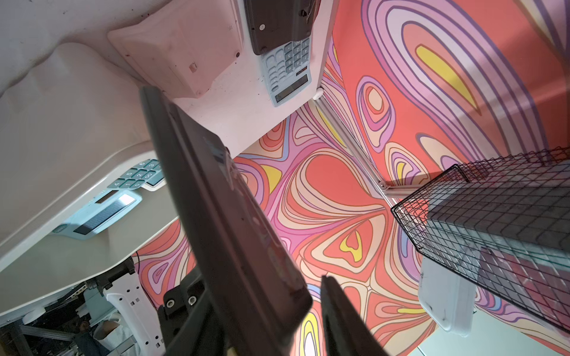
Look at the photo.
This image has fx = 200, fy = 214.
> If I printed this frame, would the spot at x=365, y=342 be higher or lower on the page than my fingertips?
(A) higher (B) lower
B
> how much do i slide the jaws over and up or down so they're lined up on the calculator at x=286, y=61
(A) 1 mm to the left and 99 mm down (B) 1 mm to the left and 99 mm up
B
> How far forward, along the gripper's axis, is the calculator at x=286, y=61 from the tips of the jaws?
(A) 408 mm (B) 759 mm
A
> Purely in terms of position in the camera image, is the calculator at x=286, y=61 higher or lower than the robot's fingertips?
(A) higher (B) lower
A
